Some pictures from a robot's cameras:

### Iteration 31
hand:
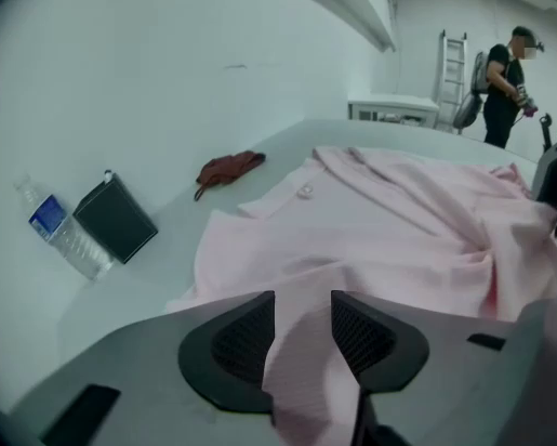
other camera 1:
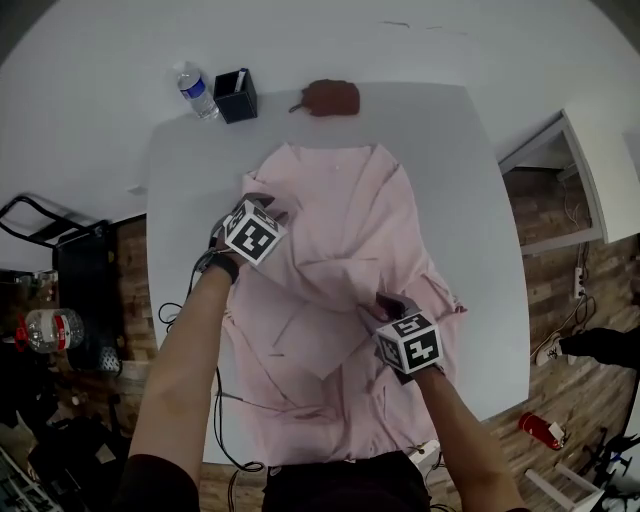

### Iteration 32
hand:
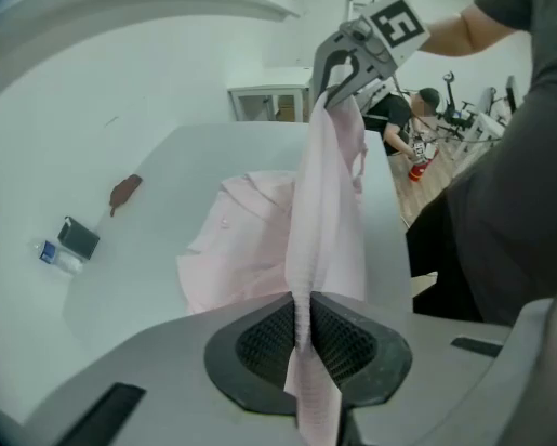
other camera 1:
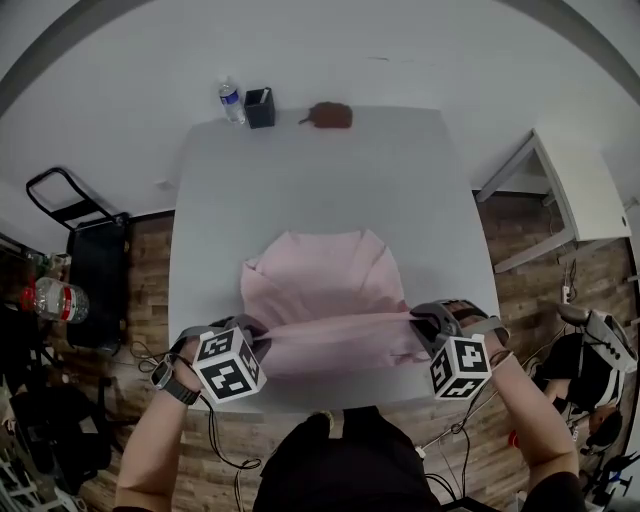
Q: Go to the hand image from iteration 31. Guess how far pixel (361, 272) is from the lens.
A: 13.4 centimetres
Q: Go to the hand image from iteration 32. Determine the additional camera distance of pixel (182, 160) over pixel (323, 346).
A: 48.0 centimetres
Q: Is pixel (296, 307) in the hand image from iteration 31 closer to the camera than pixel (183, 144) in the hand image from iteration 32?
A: yes
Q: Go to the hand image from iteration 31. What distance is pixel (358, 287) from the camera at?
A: 13.2 centimetres
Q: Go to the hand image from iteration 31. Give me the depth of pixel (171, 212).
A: 29.9 centimetres
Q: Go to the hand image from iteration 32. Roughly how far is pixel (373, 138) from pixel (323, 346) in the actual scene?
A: 67.8 centimetres
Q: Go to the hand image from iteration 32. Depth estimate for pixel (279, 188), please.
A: 41.9 centimetres
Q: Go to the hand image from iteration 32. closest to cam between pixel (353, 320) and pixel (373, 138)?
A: pixel (353, 320)
